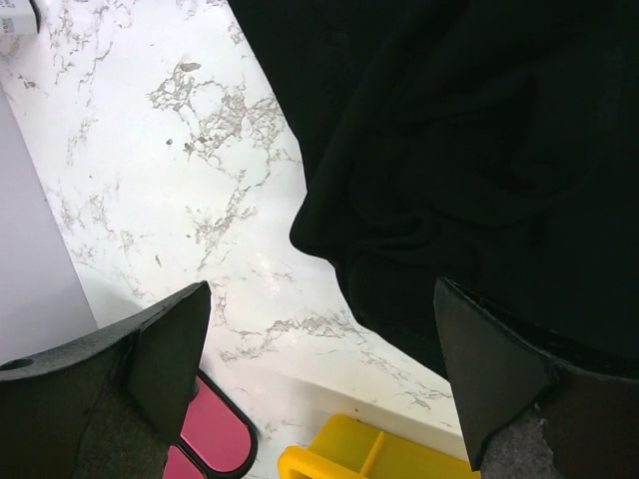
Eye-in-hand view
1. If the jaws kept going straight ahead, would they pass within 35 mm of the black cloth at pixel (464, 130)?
Nope
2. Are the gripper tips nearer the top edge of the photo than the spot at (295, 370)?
Yep
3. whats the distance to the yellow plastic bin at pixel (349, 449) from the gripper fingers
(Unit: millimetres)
193 mm
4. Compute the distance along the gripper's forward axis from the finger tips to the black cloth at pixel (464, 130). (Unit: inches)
2.7 in
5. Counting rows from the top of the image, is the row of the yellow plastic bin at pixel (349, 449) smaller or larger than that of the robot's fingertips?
Larger
